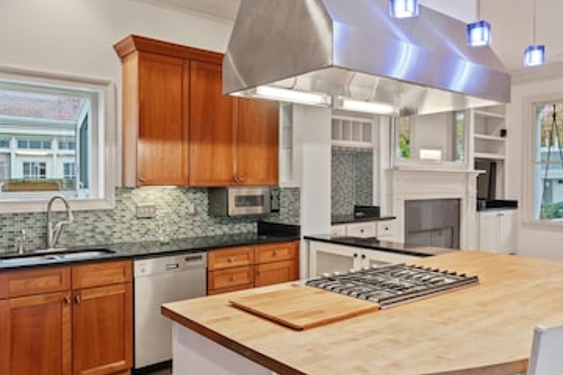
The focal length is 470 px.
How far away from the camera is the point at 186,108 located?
367cm

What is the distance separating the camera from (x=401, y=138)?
576cm

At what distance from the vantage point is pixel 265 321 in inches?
64.3

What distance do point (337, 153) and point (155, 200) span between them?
7.43 ft

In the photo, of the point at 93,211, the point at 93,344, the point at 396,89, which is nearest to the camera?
the point at 396,89

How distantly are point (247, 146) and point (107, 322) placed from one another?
72.3 inches

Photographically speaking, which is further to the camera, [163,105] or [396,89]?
[163,105]

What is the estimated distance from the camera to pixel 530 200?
773cm

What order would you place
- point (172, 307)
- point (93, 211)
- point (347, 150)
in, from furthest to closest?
point (347, 150) > point (93, 211) > point (172, 307)

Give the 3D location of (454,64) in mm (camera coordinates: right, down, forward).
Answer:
(852, -611, 2365)

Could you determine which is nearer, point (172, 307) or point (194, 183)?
point (172, 307)

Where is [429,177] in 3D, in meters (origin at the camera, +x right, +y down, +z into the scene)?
(1.86, -0.13, 6.05)

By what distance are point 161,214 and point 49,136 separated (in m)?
1.07

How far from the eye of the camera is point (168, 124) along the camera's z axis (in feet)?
11.7

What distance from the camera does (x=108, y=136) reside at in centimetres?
358

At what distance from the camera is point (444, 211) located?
21.2 ft

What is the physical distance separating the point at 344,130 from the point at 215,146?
1737 mm

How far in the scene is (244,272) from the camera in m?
3.73

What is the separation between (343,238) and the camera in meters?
3.98

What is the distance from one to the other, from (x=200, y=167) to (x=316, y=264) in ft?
4.28

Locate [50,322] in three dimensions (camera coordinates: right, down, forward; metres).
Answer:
(-1.39, 0.81, 2.75)

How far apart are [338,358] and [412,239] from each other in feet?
16.1

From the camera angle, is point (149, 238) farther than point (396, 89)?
Yes
